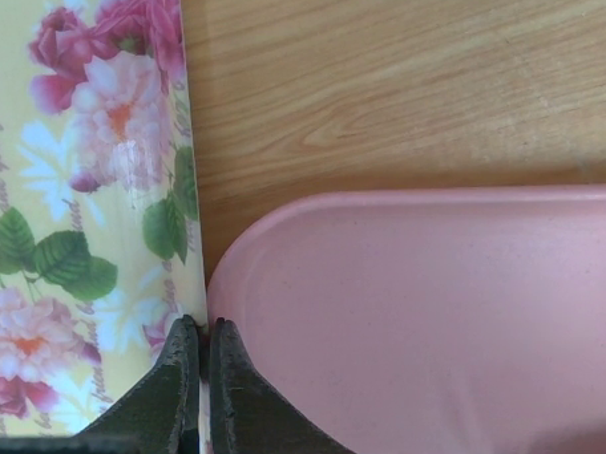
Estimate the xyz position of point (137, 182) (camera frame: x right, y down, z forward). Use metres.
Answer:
(-0.041, -0.011, 0.140)

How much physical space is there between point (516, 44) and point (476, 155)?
0.084 feet

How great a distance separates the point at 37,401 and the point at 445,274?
4.70 inches

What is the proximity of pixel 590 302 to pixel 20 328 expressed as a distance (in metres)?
0.150

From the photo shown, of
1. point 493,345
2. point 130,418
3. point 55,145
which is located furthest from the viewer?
point 493,345

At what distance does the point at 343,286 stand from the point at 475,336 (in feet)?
0.122

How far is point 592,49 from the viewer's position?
0.459 feet

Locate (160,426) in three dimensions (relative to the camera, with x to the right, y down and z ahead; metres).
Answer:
(-0.020, 0.028, 0.078)

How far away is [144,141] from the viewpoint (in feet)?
0.450

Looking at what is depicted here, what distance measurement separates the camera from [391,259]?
151 mm

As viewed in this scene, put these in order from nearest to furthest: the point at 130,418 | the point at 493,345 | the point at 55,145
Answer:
the point at 130,418, the point at 55,145, the point at 493,345

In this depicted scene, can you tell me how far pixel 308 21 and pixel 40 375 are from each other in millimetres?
119

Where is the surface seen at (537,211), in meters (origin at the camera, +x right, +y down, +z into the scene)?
(0.055, -0.003, 0.148)

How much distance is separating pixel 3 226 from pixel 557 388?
0.153 metres

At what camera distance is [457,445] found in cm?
16.7

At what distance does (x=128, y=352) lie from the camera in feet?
0.500

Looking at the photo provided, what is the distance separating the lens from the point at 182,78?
0.135 m

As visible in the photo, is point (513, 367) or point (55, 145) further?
point (513, 367)

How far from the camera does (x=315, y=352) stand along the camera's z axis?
15.8cm

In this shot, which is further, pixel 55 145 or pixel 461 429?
pixel 461 429

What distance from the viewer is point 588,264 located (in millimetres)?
152

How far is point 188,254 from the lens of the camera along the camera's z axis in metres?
0.145
